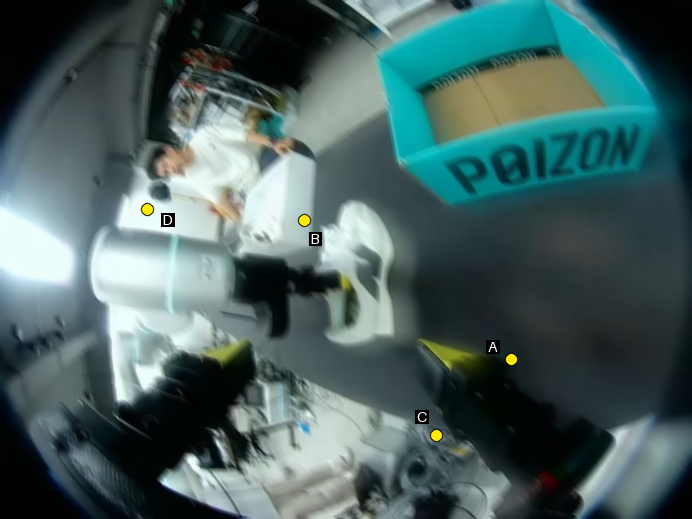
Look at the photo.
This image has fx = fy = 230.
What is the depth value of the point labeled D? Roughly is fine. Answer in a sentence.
That's 349 cm.

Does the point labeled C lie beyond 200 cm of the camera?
no

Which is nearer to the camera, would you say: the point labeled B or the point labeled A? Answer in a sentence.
Pretty sure it's the point labeled A.

